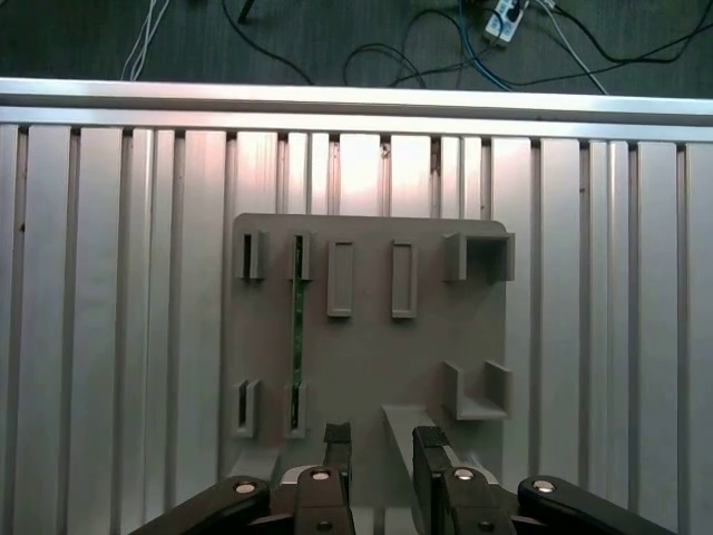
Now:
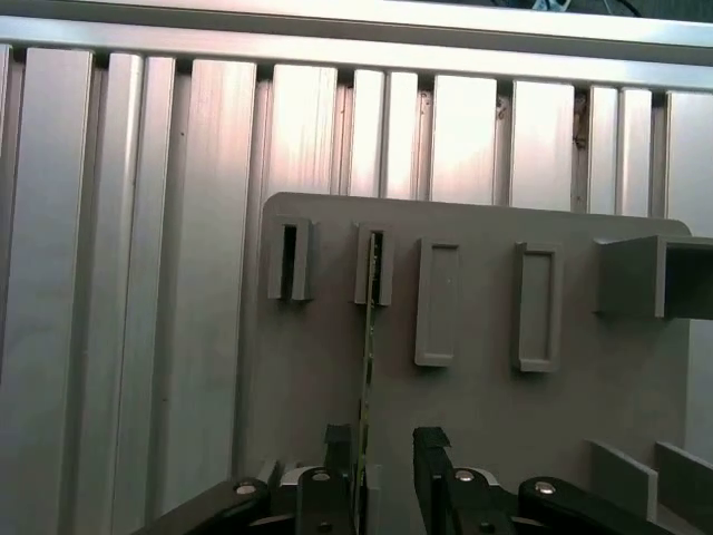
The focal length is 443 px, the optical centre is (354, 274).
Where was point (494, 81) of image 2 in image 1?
[378, 136]
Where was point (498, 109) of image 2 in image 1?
[384, 152]
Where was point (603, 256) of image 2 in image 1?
[446, 245]
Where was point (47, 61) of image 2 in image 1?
[94, 136]
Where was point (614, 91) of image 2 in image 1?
[457, 139]
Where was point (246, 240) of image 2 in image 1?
[223, 243]
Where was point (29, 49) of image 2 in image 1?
[82, 129]
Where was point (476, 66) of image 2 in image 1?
[366, 127]
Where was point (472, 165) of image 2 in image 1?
[365, 190]
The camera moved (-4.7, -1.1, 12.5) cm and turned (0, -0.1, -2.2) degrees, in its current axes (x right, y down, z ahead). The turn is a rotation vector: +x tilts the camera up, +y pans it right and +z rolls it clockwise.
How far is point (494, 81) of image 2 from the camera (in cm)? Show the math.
Same point in image 1: (378, 136)
Lens distortion: small
Corrected for the turn = (378, 136) rotated by (0, 0.1, 2.2) degrees = (384, 137)
Shift in x = 384 - 494 = -110 px
Pixels from centre = 384 - 354 = 30 px
Depth = (focal length * move right - pixels from centre * move ahead) / shift = (443 * (-4.7) - 30 * 12.5) / (-110) = (-2082.1 - 375) / (-110) = -2457.1 / (-110) = 22.3 cm
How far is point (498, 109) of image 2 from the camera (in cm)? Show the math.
Same point in image 1: (384, 152)
Lens distortion: small
Corrected for the turn = (384, 152) rotated by (0, 0.1, 2.2) degrees = (389, 153)
Shift in x = 389 - 498 = -109 px
Pixels from centre = 389 - 354 = 35 px
Depth = (focal length * move right - pixels from centre * move ahead) / shift = (443 * (-4.7) - 35 * 12.5) / (-109) = (-2082.1 - 437.5) / (-109) = -2519.6 / (-109) = 23.1 cm
